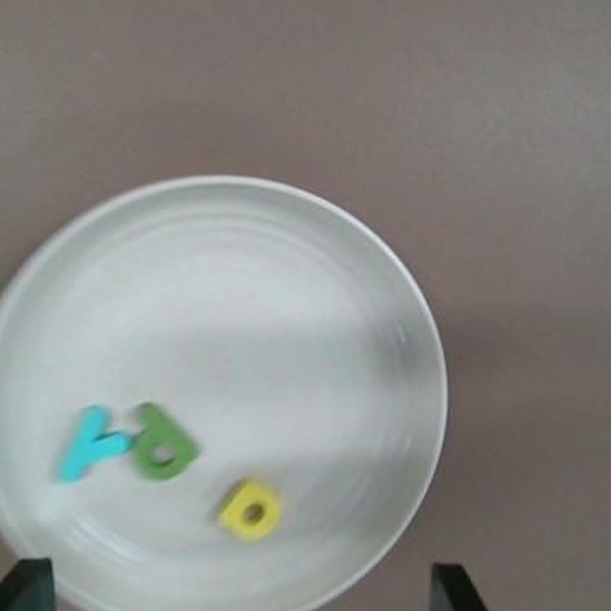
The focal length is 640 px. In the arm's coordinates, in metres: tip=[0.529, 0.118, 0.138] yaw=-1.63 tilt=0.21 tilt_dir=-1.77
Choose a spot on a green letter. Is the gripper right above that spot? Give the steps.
Green letter: at (162, 443)
Spot straight below the gripper: (205, 438)
Gap right in the picture ≈ -0.019 m
Gap up in the picture ≈ -0.001 m
Picture right, in the arm's axes = (cos(yaw), sin(yaw)) = (cos(-1.63), sin(-1.63)) = (-0.059, -0.998)
Picture up, in the arm's axes = (-sin(yaw), cos(yaw)) = (0.998, -0.059)
Move = gap right * picture right + gap up * picture up = -0.019 * (-0.059, -0.998) + (-0.001) * (0.998, -0.059) = (0.000, 0.019) m
New position = tip + move = (0.529, 0.118) + (0.000, 0.019) = (0.529, 0.137) m
Length of the move = sqrt(0.000^2 + 0.019^2) = 0.019 m
Lined up (within 0.02 m)? 0.019 < 0.02, so yes
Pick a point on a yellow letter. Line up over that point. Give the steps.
Yellow letter: at (250, 509)
Spot straight below the gripper: (205, 438)
Gap right in the picture ≈ 0.019 m
Gap up in the picture ≈ -0.037 m
Picture right, in the arm's axes = (cos(yaw), sin(yaw)) = (cos(-1.63), sin(-1.63)) = (-0.059, -0.998)
Picture up, in the arm's axes = (-sin(yaw), cos(yaw)) = (0.998, -0.059)
Move = gap right * picture right + gap up * picture up = 0.019 * (-0.059, -0.998) + (-0.037) * (0.998, -0.059) = (-0.038, -0.017) m
New position = tip + move = (0.529, 0.118) + (-0.038, -0.017) = (0.491, 0.101) m
Length of the move = sqrt((-0.038)^2 + (-0.017)^2) = 0.042 m
Lined up to begin with (within 0.02 m)? 0.042 >= 0.02, so no
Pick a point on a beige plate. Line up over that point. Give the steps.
Beige plate: at (222, 311)
Spot straight below the gripper: (205, 438)
Gap right in the picture ≈ 0.009 m
Gap up in the picture ≈ 0.057 m
Picture right, in the arm's axes = (cos(yaw), sin(yaw)) = (cos(-1.63), sin(-1.63)) = (-0.059, -0.998)
Picture up, in the arm's axes = (-sin(yaw), cos(yaw)) = (0.998, -0.059)
Move = gap right * picture right + gap up * picture up = 0.009 * (-0.059, -0.998) + 0.057 * (0.998, -0.059) = (0.056, -0.012) m
New position = tip + move = (0.529, 0.118) + (0.056, -0.012) = (0.585, 0.106) m
Length of the move = sqrt(0.056^2 + (-0.012)^2) = 0.057 m
Lined up to begin with (within 0.02 m)? 0.057 >= 0.02, so no
